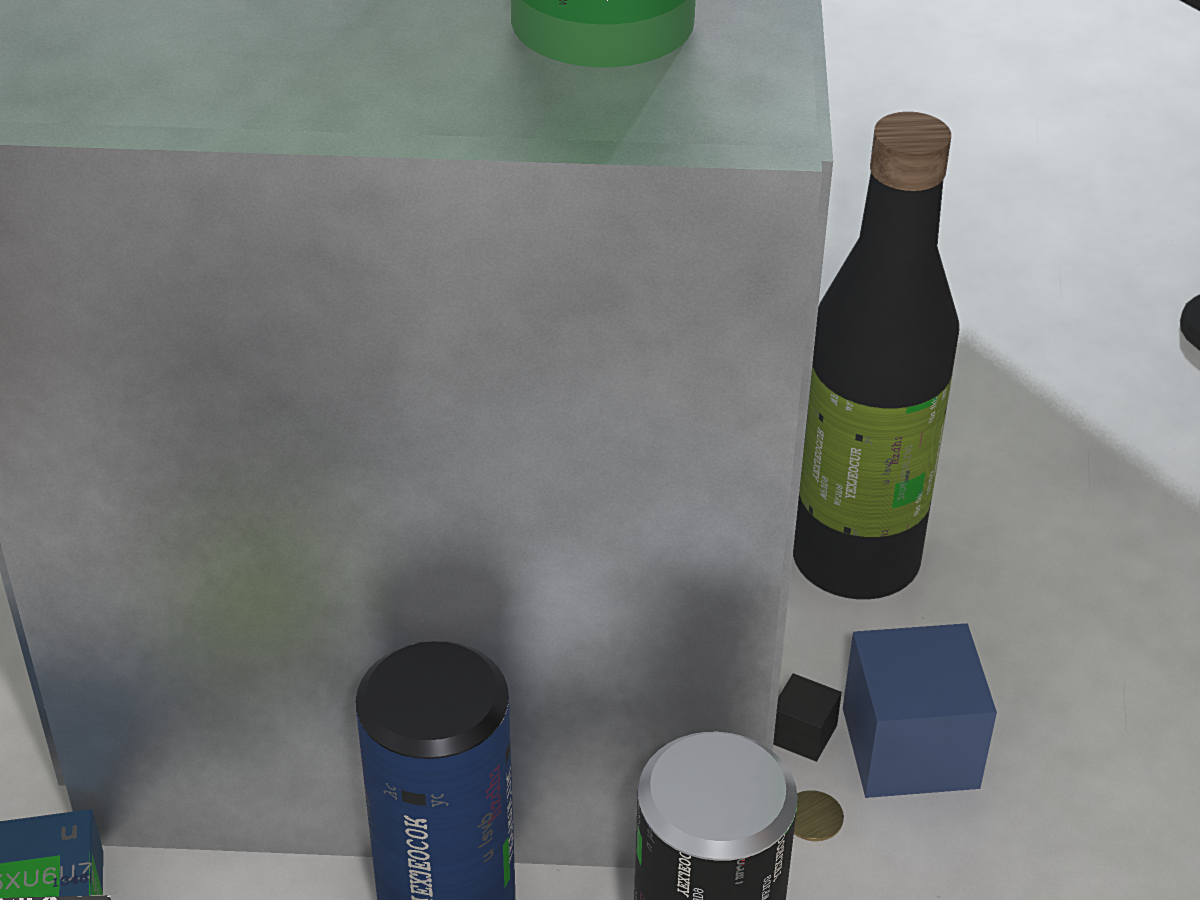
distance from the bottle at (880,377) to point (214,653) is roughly 29 cm
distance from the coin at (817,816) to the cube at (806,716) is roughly 4 cm
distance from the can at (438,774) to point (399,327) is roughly 16 cm
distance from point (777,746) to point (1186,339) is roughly 36 cm
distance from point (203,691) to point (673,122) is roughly 29 cm
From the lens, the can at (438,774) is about 68 cm away.
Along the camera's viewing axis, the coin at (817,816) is 82 cm out.
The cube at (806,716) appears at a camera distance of 83 cm.
